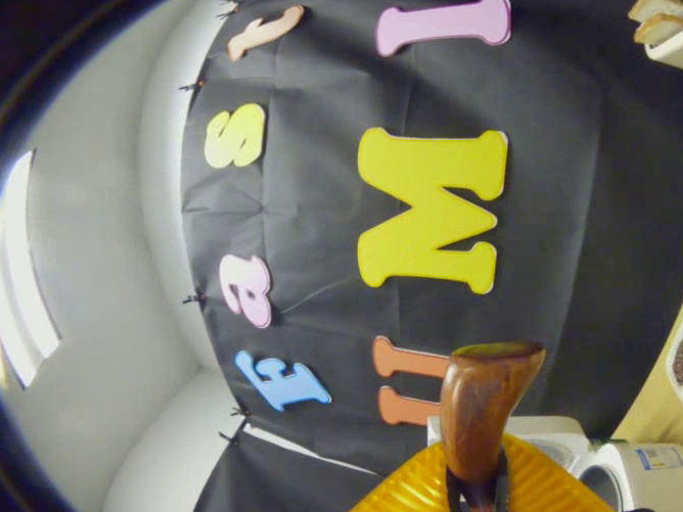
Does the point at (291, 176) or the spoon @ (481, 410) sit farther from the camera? the point at (291, 176)
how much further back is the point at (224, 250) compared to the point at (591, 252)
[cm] 47.0 cm
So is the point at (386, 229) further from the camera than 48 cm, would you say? yes
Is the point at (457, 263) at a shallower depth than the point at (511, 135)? no
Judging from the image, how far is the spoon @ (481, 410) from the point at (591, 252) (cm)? 56.2 cm
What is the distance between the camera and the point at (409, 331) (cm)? 70.5 cm
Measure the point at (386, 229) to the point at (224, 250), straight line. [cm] 52.2 cm
